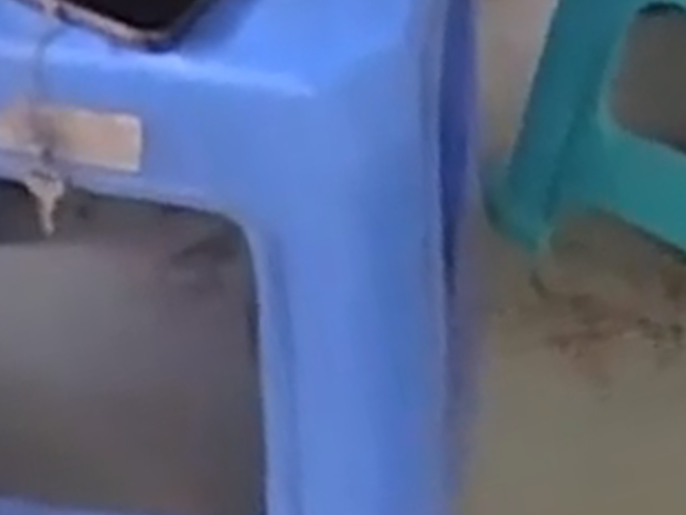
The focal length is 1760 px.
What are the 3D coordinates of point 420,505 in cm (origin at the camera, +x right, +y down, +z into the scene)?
(3.5, 11.3, 80.3)

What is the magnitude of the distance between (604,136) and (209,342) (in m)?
0.280

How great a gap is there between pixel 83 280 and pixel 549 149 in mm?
309

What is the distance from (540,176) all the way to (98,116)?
528mm

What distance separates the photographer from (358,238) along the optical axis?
2.273 feet

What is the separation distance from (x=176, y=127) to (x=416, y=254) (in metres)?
0.116

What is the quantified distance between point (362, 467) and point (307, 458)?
0.025 metres

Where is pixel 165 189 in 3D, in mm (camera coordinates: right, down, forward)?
(-68, -26, 674)

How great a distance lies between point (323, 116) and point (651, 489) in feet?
1.547

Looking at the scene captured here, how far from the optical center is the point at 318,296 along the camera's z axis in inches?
28.29

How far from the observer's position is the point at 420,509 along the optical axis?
0.806m

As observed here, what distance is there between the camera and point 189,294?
3.694ft

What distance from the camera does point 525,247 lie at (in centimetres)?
111.1

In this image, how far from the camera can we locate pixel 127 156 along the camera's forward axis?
65.5cm

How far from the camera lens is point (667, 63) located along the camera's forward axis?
126.3cm

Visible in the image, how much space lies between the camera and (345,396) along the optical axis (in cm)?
75.7

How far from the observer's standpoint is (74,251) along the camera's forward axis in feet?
3.731

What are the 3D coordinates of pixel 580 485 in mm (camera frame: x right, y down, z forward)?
(141, 135, 1044)
